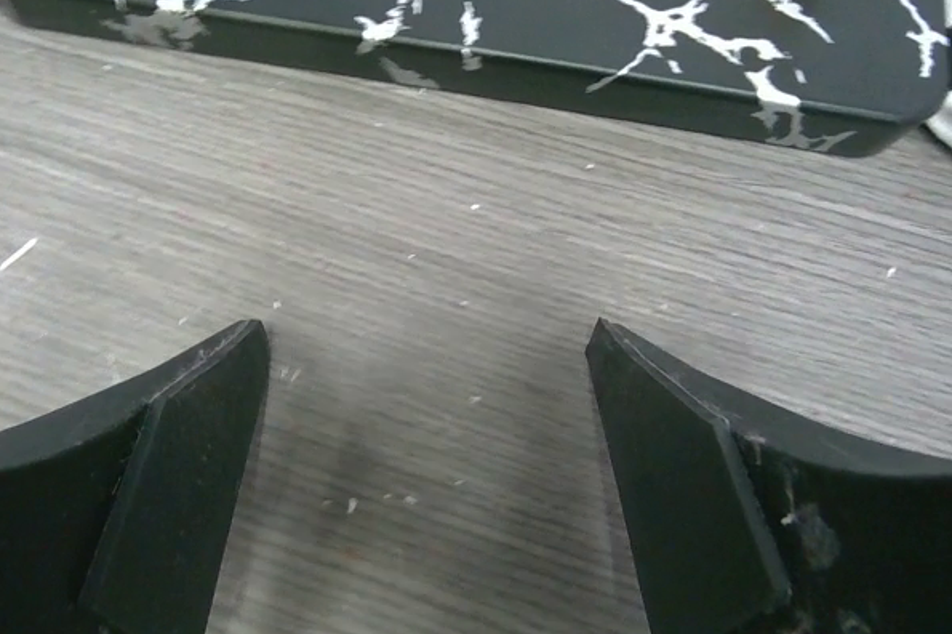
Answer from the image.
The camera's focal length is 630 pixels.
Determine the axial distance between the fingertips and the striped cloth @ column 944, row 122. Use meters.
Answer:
Approx. 0.05 meters
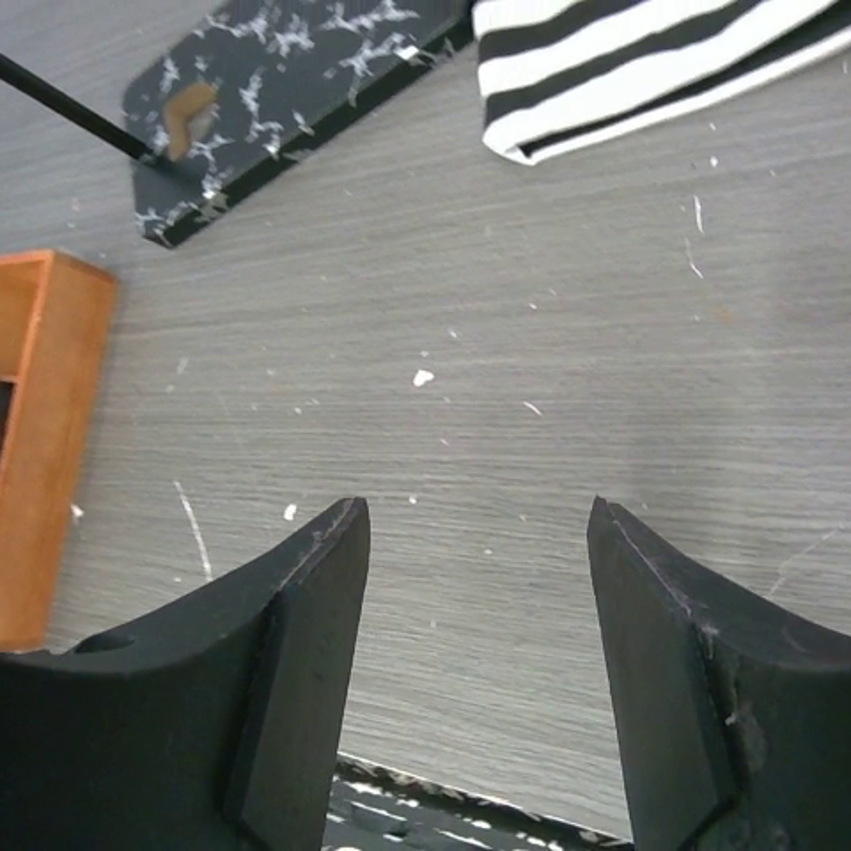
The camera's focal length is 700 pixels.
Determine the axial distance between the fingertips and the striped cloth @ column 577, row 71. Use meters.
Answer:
Approx. 0.27 meters
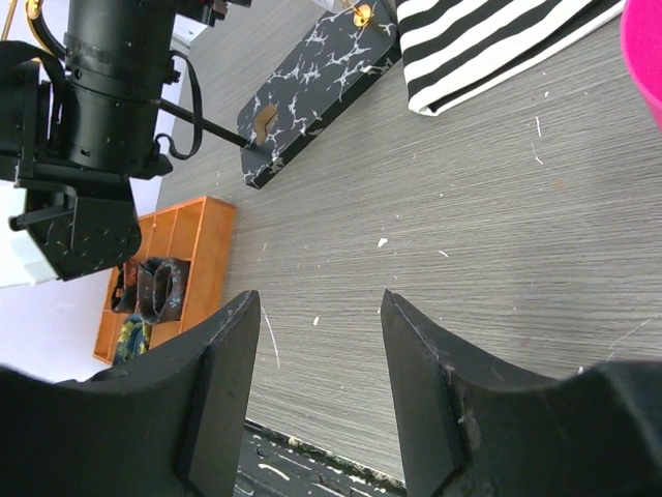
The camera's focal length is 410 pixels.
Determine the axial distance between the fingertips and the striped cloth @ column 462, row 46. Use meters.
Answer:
Approx. 0.27 meters
